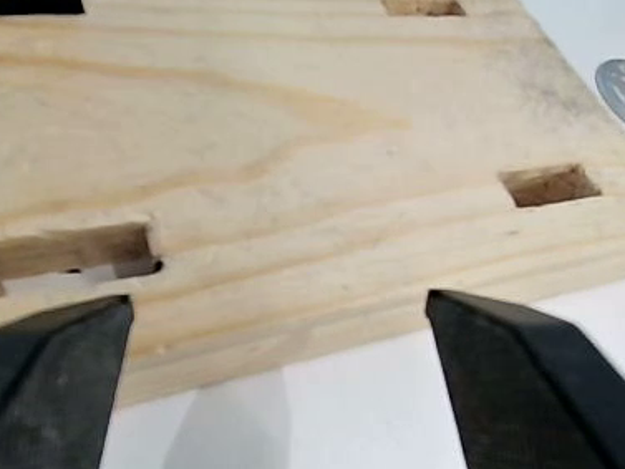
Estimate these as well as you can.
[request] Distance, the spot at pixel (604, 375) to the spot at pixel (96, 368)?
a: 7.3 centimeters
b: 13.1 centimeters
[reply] a: 7.3 centimeters
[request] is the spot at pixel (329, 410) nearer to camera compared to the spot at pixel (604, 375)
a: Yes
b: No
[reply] b: No
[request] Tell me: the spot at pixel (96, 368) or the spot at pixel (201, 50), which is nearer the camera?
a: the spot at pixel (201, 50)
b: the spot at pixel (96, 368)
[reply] b: the spot at pixel (96, 368)
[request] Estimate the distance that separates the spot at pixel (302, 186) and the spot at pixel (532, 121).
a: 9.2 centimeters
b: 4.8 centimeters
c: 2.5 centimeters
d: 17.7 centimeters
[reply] a: 9.2 centimeters
